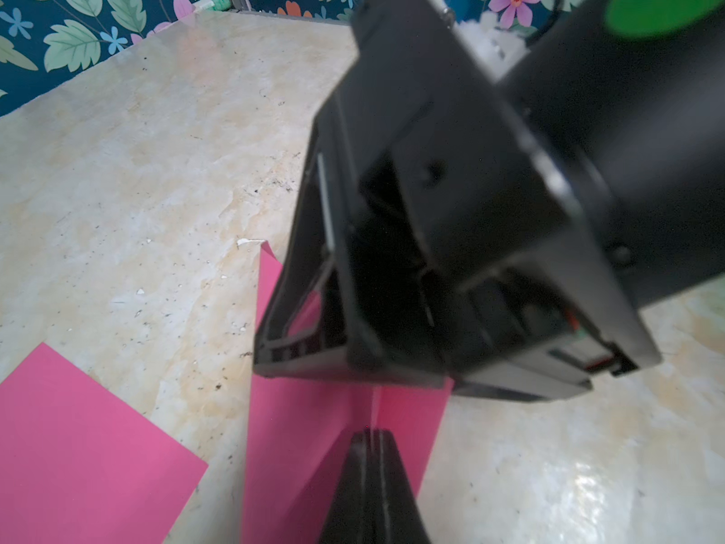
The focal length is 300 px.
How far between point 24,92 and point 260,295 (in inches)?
19.64

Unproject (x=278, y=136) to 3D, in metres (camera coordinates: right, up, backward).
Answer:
(-0.077, 0.118, -0.286)

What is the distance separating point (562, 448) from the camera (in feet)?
0.408

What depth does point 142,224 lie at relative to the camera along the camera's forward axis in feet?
0.806

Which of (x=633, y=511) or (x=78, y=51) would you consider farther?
(x=78, y=51)

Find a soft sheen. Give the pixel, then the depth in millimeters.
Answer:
(581, 490), 116 millimeters

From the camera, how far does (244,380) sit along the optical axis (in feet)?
0.536

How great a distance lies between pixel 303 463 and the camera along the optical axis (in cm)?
13.6

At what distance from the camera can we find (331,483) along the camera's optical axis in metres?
0.130

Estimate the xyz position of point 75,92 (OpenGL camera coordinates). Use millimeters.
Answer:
(-371, 219, -412)

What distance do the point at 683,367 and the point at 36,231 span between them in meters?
0.441

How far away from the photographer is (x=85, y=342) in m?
0.193

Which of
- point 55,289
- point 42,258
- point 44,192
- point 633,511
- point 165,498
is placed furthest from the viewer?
point 44,192

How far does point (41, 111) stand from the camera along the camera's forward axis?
39.5 centimetres

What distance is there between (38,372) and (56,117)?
0.346m

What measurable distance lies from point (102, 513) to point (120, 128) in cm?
34.6

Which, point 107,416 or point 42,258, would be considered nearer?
point 107,416

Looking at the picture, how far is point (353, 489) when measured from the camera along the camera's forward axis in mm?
70
